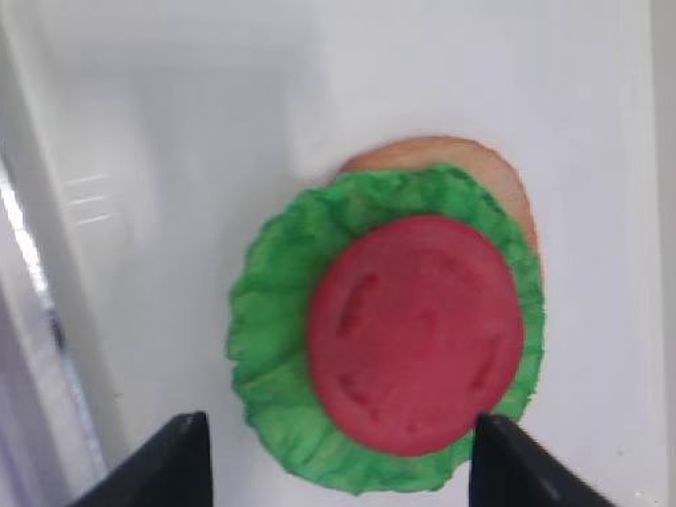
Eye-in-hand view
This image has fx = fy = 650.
In this image, the depth of the red tomato slice @ (417,328) is roughly 20 cm.
The red tomato slice @ (417,328) is roughly 7 cm across.
